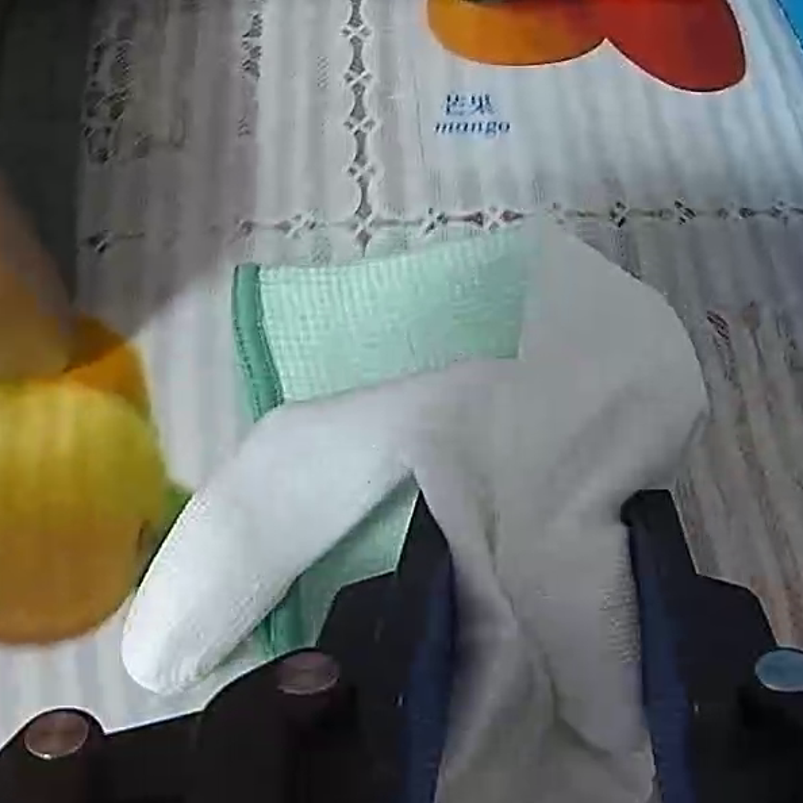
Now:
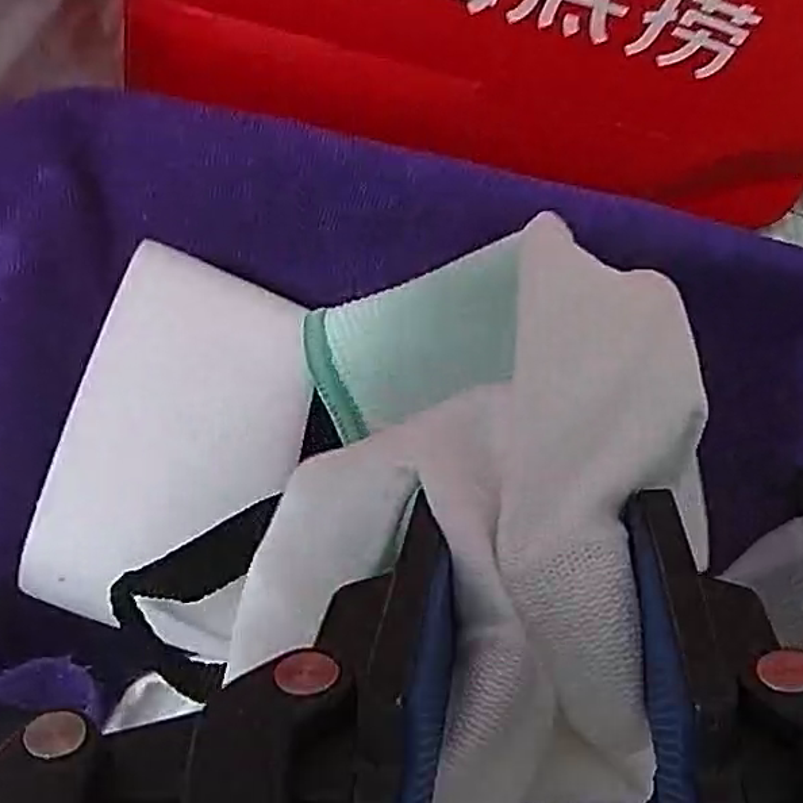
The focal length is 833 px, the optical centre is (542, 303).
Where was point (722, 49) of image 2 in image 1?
out of view
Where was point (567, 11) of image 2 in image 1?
out of view
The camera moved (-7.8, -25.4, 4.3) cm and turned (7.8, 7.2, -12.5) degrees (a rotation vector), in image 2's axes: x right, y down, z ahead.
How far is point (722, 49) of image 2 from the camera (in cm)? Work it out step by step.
In image 1: out of view, so can't triangulate
Estimated depth ≈ 21.3 cm
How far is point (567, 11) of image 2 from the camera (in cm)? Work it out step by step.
In image 1: out of view, so can't triangulate
Estimated depth ≈ 20.0 cm
